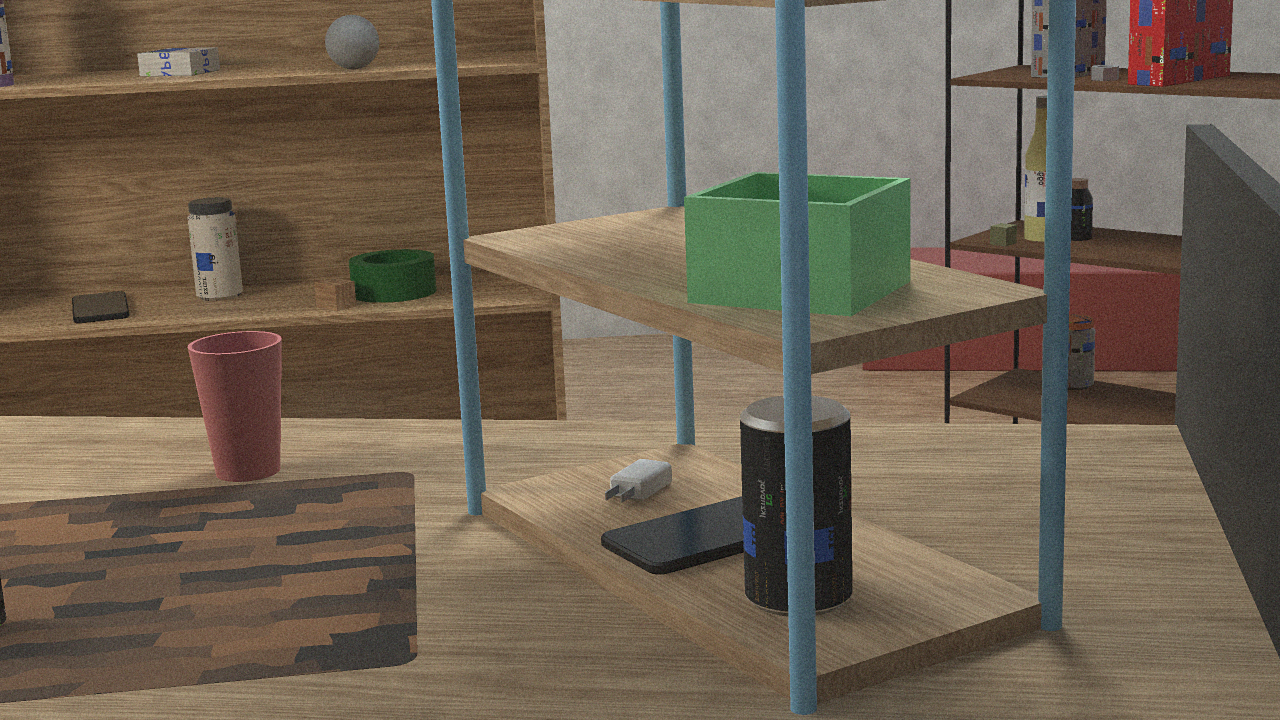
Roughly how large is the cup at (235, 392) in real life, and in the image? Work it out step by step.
Real span: about 12.4 cm
Opposite edges: (235, 332), (235, 481)
Span in pixels = 481 - 332 = 149 px
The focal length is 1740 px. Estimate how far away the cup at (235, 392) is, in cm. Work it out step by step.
Distance from the camera = focal length * real span / span in pixels = 1740 * 12.4 / 149 = 144.8 cm
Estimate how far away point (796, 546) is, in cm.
93.5
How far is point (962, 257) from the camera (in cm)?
420.9
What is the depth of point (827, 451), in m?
1.02
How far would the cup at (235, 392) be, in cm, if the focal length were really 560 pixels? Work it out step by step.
Distance from the camera = focal length * real span / span in pixels = 560 * 12.4 / 149 = 46.6 cm
